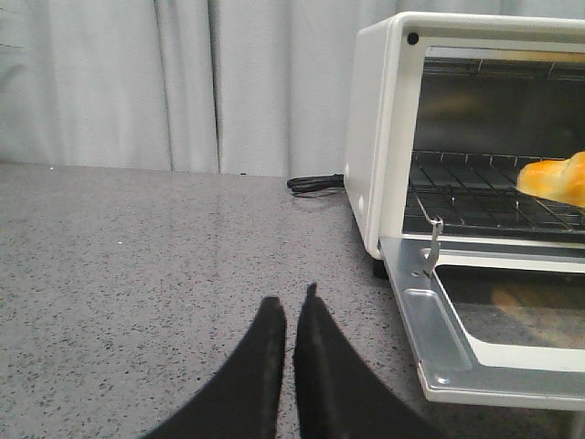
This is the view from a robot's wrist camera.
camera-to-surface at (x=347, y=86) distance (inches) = 25.7
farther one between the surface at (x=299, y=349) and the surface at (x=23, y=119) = surface at (x=23, y=119)
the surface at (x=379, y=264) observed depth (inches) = 14.5
